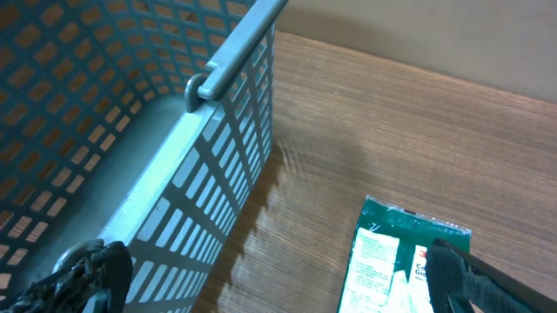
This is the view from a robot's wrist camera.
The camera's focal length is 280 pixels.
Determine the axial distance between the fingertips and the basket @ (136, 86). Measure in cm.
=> 37.5 cm
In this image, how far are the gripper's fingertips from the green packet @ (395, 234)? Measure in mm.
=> 311 mm
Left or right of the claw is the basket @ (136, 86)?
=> left
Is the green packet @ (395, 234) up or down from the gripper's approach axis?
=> down
